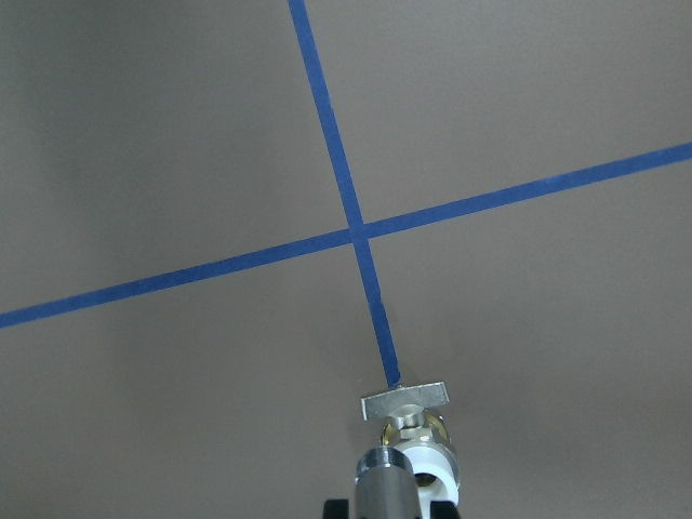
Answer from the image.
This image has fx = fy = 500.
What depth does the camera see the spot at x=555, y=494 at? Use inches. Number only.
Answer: 12.9
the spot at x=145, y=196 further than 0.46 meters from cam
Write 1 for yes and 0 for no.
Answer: 0
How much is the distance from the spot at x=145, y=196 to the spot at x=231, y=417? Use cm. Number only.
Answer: 16.3
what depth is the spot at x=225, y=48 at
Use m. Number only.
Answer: 0.325
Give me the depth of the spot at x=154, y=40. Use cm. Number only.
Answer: 32.9
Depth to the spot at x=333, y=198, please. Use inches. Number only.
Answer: 12.9
